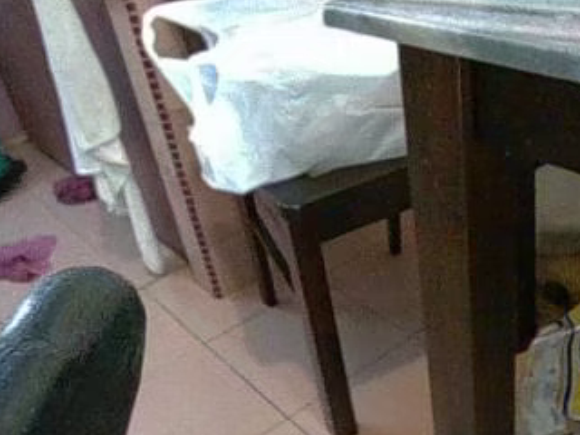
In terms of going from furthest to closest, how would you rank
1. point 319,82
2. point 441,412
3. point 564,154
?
1. point 319,82
2. point 441,412
3. point 564,154

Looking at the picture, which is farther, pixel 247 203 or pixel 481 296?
pixel 247 203

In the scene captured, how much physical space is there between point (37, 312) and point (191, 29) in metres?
1.043

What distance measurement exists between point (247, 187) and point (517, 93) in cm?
49.8

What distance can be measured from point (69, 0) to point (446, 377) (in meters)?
0.938

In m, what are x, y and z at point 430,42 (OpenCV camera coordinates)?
(0.090, -0.111, 0.469)

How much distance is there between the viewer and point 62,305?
0.085 m

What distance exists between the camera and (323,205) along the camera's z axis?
891mm

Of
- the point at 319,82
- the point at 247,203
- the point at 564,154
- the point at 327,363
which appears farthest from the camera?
the point at 247,203

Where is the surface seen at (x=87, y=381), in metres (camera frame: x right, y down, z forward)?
(-0.022, 0.018, 0.079)

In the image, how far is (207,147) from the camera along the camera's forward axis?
0.950 m

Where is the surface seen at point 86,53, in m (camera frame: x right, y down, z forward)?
(-0.350, -0.283, 1.318)

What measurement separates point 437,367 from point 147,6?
757 mm

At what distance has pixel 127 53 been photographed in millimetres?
1229

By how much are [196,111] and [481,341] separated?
0.511m

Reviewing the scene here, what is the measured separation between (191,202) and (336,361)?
45.2 cm

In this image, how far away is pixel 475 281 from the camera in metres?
0.596

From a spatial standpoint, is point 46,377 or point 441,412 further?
point 441,412

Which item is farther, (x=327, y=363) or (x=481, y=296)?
(x=327, y=363)

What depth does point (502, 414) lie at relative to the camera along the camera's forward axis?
0.707 m

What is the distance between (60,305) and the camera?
3.35 inches

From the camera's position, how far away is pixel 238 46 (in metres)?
0.953

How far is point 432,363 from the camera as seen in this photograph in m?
0.695
